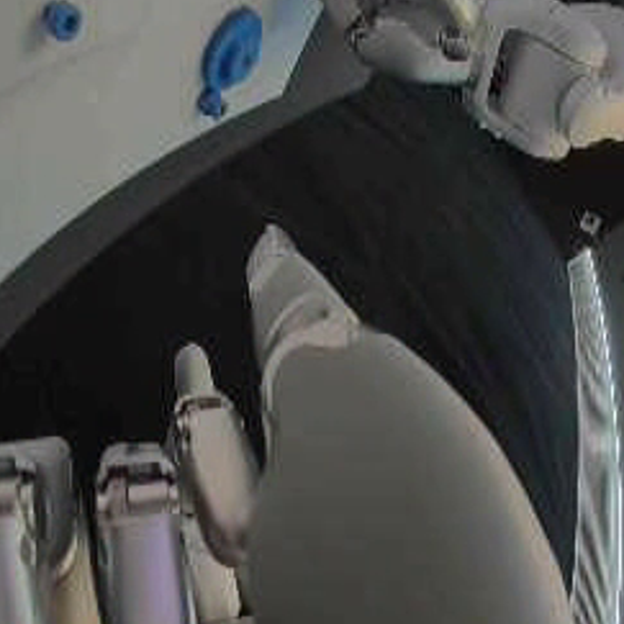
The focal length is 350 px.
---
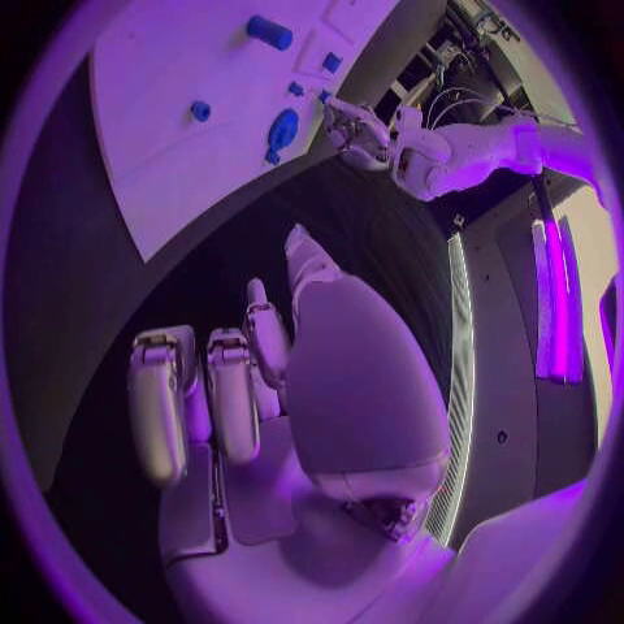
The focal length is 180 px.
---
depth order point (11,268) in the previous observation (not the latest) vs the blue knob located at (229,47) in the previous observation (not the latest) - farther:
The blue knob located at (229,47) in the previous observation (not the latest)
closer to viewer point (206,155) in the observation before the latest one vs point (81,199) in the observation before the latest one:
Point (81,199) in the observation before the latest one
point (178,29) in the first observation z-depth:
20.3 centimeters
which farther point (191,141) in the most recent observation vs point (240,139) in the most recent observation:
Point (240,139) in the most recent observation
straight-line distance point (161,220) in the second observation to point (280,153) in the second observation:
23.5 centimeters
